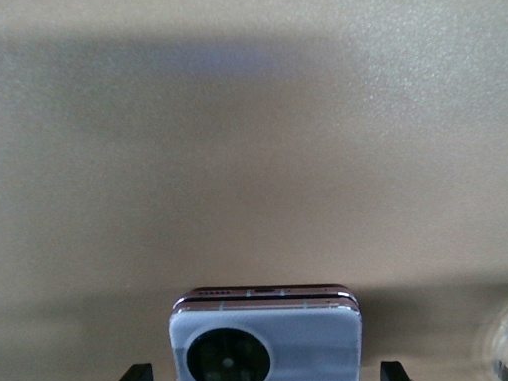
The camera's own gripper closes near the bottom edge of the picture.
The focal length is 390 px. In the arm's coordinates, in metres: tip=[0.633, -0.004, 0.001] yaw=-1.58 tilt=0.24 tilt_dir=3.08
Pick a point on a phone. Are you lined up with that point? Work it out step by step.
Phone: at (266, 356)
Spot straight below the gripper: (267, 369)
Gap right in the picture ≈ 0.001 m
Gap up in the picture ≈ 0.014 m
Picture right, in the arm's axes = (cos(yaw), sin(yaw)) = (cos(-1.58), sin(-1.58)) = (-0.009, -1.000)
Picture up, in the arm's axes = (-sin(yaw), cos(yaw)) = (1.000, -0.009)
Move = gap right × picture right + gap up × picture up = 0.001 × (-0.009, -1.000) + 0.014 × (1.000, -0.009) = (0.014, -0.001) m
Goal = tip + move = (0.633, -0.004) + (0.014, -0.001) = (0.647, -0.005) m
Length of the move = √(0.014² + (-0.001)²) = 0.014 m
Lined up (within 0.02 m)? 0.014 < 0.02, so yes
